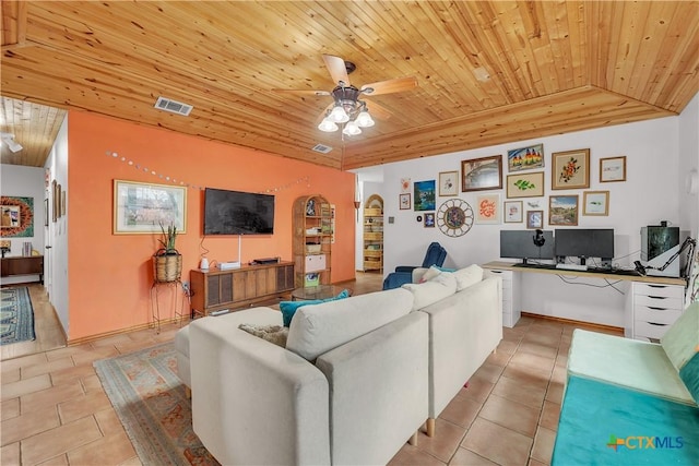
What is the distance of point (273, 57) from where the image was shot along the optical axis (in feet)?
8.73

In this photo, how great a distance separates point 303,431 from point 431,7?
2.60m

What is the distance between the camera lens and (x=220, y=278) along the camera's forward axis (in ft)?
13.3

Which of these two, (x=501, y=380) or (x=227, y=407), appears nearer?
(x=227, y=407)

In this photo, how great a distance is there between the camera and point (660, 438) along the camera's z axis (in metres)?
1.14

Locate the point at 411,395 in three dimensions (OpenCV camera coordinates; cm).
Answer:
(34, 89, 162)

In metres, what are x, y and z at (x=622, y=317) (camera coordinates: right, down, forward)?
(3.39, 1.04, 3.67)

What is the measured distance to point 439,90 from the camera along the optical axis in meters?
3.28

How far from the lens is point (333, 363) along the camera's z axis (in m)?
1.17

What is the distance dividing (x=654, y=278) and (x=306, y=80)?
4056 mm

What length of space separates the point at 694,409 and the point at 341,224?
558 centimetres

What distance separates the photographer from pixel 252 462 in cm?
126

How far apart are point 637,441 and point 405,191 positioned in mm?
4763

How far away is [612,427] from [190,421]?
2.28m

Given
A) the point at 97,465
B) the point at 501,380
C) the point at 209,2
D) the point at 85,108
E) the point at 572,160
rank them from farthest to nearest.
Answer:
the point at 572,160 > the point at 85,108 > the point at 501,380 > the point at 209,2 > the point at 97,465

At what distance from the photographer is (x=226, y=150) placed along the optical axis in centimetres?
448

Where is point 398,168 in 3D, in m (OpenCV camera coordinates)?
(0.94, -1.25, 5.72)

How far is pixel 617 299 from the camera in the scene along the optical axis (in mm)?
3689

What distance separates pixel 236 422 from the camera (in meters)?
1.36

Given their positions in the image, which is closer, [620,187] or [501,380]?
[501,380]

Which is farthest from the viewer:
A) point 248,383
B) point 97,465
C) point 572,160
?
point 572,160

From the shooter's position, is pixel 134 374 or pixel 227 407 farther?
pixel 134 374

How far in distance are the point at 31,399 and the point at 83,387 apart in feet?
0.95
